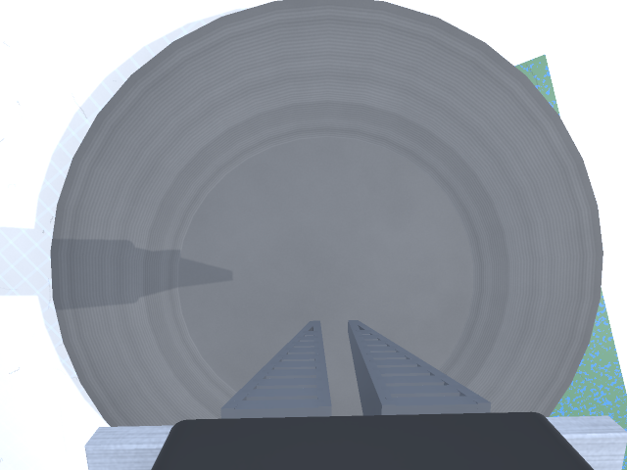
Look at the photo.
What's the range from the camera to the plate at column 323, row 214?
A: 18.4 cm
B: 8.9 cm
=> A
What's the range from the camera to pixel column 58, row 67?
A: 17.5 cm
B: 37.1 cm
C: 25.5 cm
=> A
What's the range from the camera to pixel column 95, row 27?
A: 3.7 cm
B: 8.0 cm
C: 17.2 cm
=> C
